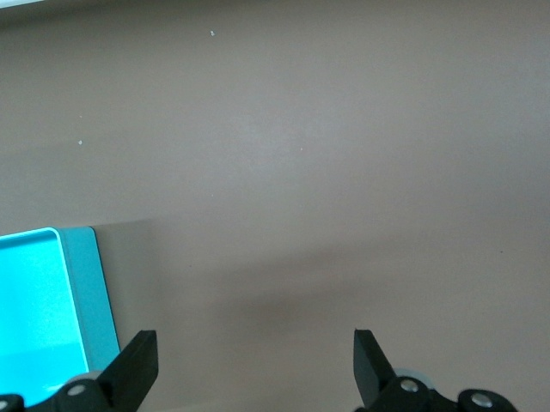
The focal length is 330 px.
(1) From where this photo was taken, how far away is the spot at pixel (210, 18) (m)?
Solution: About 0.532 m.
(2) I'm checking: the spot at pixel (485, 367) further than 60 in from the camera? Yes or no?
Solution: No.
